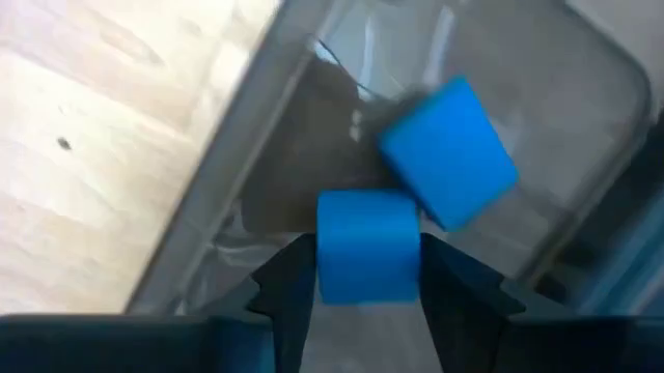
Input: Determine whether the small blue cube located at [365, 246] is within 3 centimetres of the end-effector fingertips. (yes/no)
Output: yes
